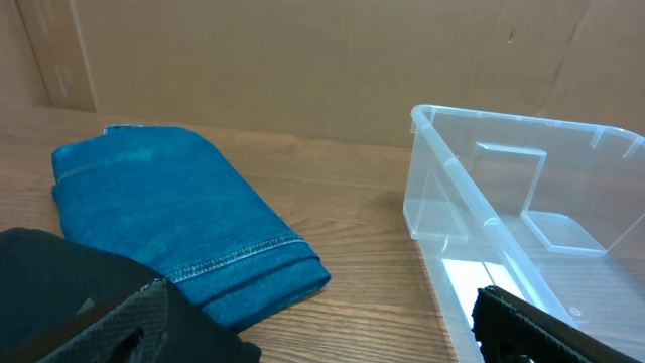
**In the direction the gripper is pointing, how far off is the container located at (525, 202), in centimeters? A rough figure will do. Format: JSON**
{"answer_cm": 31}

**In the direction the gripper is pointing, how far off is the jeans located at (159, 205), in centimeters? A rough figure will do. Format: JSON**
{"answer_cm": 20}

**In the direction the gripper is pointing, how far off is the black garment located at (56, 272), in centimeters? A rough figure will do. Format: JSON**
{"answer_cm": 9}

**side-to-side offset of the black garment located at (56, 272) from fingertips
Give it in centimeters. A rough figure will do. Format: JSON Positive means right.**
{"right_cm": -17}

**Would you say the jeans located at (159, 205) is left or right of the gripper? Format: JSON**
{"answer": "left"}

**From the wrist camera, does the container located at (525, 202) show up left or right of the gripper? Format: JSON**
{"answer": "right"}

